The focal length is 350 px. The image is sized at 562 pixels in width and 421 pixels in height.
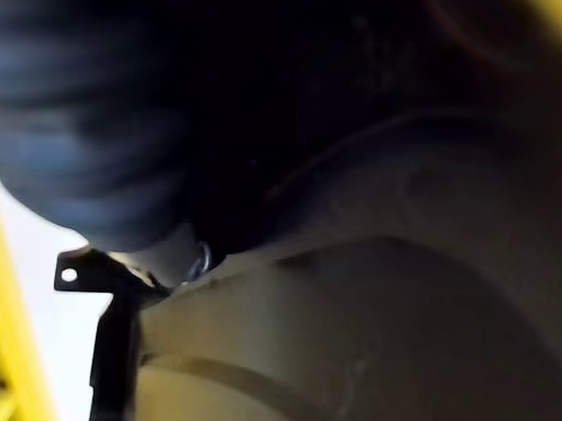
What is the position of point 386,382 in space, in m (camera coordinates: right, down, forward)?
(0.029, 0.048, 0.099)

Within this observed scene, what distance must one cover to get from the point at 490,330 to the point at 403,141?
6.1 cm

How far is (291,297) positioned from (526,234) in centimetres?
6.8

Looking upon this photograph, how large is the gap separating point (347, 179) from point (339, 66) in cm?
3.8

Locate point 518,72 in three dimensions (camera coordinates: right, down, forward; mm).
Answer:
(70, -41, 112)

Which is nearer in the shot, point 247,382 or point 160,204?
point 160,204

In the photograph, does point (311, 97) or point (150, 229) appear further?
point (311, 97)

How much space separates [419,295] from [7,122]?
0.108m

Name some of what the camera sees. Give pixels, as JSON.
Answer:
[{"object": "box wall", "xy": [389, 340]}]

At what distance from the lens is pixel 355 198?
0.118 meters

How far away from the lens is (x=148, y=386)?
151 millimetres

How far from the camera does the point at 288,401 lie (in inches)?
4.64

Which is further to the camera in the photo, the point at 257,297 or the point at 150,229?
the point at 257,297

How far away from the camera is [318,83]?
0.124 metres

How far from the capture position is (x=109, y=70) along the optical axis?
66 millimetres

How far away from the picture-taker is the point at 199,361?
11.9cm

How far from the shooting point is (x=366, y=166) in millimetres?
120

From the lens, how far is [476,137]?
0.114 m
